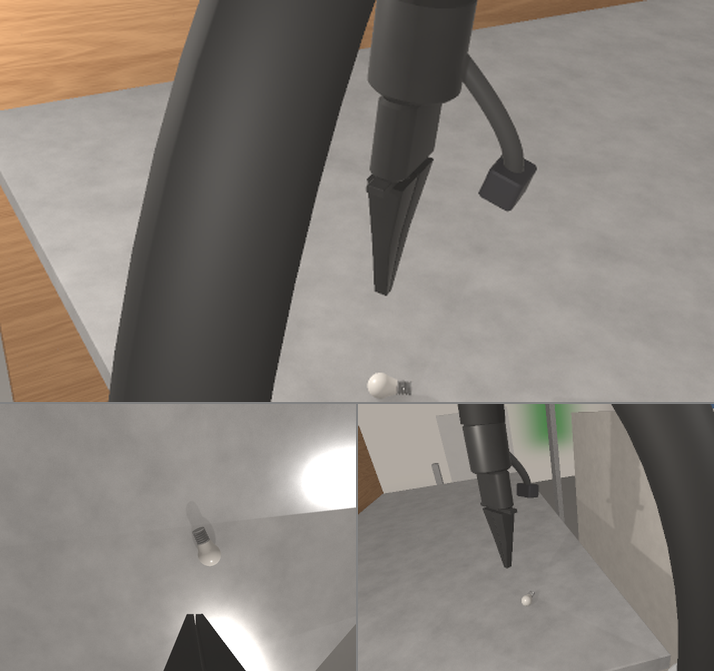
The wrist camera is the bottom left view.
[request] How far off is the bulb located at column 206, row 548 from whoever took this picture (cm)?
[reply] It's 18.2 cm away.
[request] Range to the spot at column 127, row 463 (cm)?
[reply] 18.2 cm, roughly.
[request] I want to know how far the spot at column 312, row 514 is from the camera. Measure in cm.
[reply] Its depth is about 19.5 cm.
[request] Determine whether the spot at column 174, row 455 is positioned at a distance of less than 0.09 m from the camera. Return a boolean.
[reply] false
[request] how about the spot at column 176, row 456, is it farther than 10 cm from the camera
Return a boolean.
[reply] true
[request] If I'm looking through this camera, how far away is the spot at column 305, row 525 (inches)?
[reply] Roughly 7.8 in from the viewpoint.
